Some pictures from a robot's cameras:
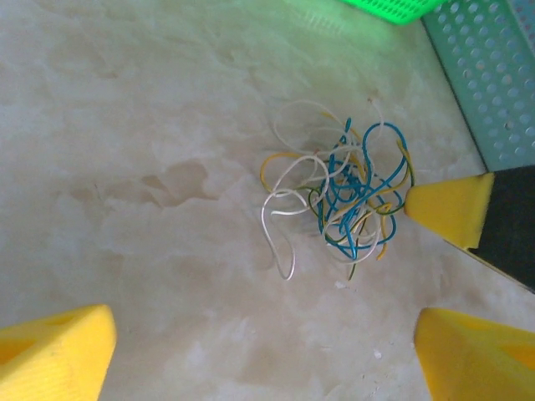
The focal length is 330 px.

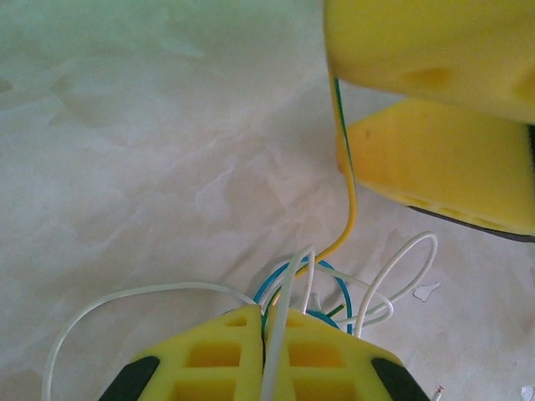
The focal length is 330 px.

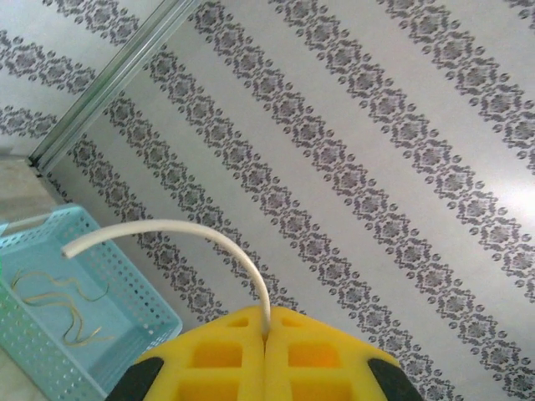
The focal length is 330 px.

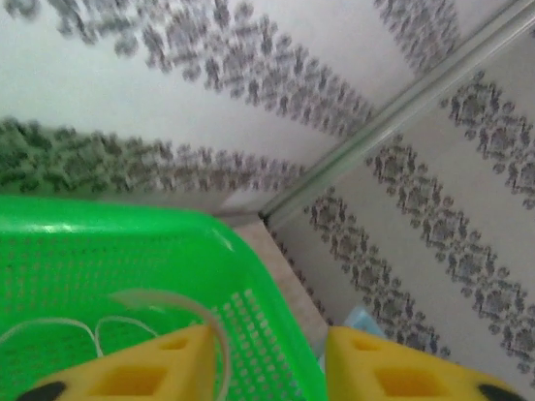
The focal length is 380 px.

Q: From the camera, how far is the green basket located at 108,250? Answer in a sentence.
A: It's roughly 25.6cm from the lens.
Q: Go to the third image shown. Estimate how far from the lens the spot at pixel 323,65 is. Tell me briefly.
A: Around 60.3cm.
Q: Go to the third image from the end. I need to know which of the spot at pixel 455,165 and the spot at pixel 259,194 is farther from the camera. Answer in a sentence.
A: The spot at pixel 259,194 is the farther one.
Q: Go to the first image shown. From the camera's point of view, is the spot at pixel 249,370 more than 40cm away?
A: no
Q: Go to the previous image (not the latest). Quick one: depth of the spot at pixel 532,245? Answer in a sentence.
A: That's 55.7cm.
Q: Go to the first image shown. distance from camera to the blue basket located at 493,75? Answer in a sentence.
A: It's roughly 34.7cm from the lens.
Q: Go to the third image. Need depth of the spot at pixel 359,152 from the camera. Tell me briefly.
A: Somewhere near 60.5cm.
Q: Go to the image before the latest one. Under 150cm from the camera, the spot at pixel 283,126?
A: yes
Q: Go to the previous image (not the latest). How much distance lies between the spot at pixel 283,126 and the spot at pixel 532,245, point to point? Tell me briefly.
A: Somewhere around 48.3cm.
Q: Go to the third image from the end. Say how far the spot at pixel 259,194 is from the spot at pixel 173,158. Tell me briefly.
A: Approximately 3.6cm.
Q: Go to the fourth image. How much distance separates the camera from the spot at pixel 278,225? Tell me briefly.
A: Maybe 67.4cm.
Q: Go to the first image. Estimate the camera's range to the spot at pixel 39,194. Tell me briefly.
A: About 16.0cm from the camera.
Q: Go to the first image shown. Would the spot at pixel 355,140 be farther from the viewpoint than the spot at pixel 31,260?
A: yes
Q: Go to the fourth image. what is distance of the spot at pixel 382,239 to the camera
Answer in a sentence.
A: That's 59.6cm.
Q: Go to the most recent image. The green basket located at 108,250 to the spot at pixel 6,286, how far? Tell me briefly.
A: Looks like 6.0cm.
